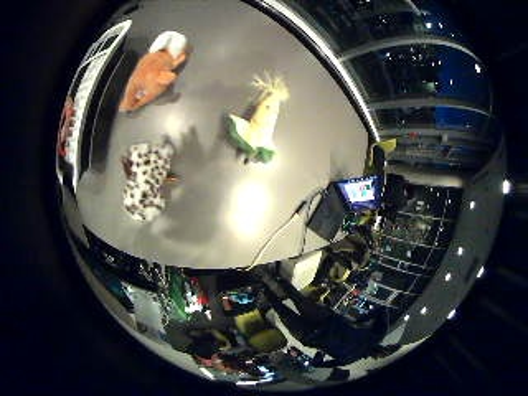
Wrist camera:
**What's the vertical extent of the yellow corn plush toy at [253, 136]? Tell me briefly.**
Its top is 5.9 centimeters up.

